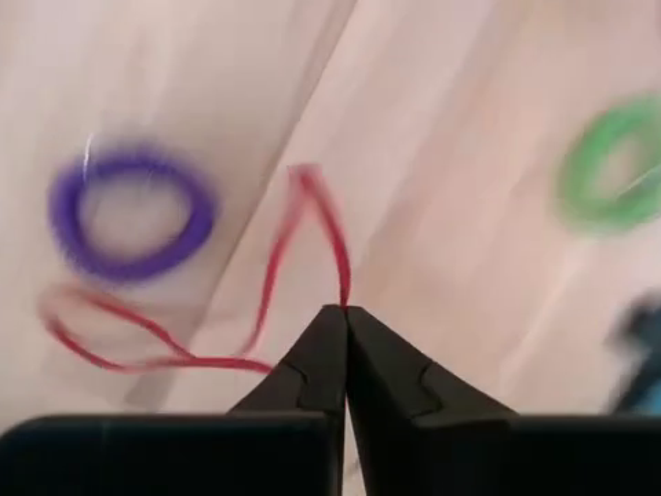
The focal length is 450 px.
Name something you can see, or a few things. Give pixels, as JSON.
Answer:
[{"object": "purple band", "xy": [130, 214]}, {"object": "thin red rubber band", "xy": [190, 361]}, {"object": "green band", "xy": [621, 163]}]

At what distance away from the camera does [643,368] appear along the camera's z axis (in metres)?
0.216

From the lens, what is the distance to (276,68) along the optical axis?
0.154m

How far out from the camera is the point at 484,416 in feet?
0.188

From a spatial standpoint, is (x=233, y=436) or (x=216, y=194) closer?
(x=233, y=436)

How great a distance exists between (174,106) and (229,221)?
4.3 centimetres

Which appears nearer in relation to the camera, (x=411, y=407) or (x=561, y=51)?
(x=411, y=407)

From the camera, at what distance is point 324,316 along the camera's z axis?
9.9cm

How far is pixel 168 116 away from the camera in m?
0.149

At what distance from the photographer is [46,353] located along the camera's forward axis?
0.505 ft

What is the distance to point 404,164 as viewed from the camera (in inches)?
6.77

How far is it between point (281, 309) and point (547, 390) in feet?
0.433

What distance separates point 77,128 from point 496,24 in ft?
0.506

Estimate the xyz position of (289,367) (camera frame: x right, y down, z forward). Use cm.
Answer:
(-0.7, 2.0, 7.3)

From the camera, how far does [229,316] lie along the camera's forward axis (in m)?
0.168

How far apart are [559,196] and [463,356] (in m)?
0.078

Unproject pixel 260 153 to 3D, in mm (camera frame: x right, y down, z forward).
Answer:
(-25, -34, 159)

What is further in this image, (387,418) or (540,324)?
(540,324)
